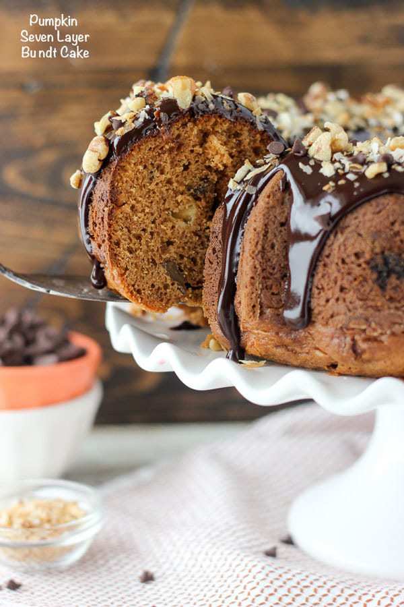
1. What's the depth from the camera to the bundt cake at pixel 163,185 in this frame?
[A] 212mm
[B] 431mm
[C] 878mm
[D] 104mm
[B] 431mm
